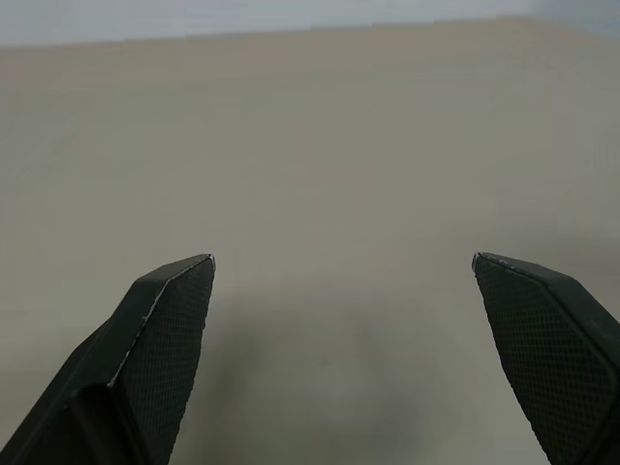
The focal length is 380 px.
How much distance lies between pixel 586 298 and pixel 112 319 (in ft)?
0.28

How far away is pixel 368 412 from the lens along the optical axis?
0.11 m

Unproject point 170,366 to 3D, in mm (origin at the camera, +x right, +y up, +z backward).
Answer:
(-27, -25, -72)

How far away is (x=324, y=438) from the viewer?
110mm

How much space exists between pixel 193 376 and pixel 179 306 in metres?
0.02

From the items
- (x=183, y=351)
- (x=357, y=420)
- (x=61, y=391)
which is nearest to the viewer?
(x=61, y=391)

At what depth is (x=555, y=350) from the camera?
0.227 ft

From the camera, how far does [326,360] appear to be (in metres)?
0.14

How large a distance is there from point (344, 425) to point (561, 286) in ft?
0.24

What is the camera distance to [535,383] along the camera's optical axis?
2.98 inches

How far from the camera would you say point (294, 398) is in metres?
0.12

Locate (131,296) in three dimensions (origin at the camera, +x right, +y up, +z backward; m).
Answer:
(-0.033, -0.012, -0.071)

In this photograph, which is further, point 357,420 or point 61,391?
point 357,420

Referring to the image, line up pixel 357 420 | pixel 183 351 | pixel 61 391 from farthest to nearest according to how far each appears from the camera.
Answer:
pixel 357 420
pixel 183 351
pixel 61 391

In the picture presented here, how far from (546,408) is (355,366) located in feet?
0.22

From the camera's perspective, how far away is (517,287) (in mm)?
82

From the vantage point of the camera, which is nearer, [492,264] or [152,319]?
[152,319]

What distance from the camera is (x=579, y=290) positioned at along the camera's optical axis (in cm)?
7.2

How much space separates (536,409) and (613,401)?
0.02 m

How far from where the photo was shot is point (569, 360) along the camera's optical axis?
0.07 m

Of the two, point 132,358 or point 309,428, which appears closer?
point 132,358

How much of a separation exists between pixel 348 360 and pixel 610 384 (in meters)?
0.09

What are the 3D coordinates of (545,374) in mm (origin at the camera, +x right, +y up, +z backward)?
(45, -27, -72)
